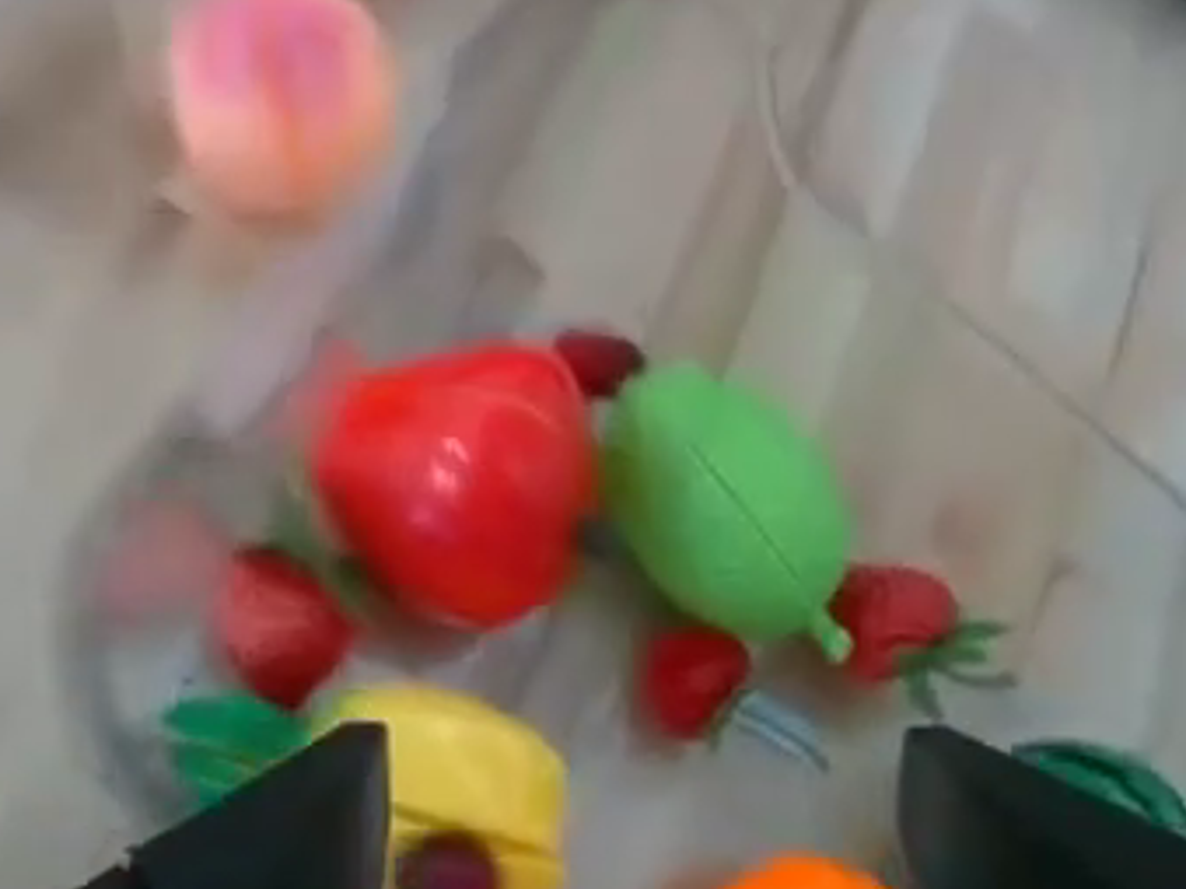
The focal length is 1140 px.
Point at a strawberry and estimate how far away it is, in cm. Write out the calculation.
Position in the image: (281, 631)
Endpoints: (226, 578), (325, 677)
Size in the image = sqrt((325 - 226)^2 + (677 - 578)^2) = 140 px
Real size ≈ 2.7 cm
Distance = focal length * real size / size in the image = 1140 * 2.7 / 140 = 22.0 cm
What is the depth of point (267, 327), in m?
0.27
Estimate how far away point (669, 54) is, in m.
0.34
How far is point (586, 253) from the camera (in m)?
0.30
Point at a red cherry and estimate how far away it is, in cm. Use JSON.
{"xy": [446, 873], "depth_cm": 19.7}
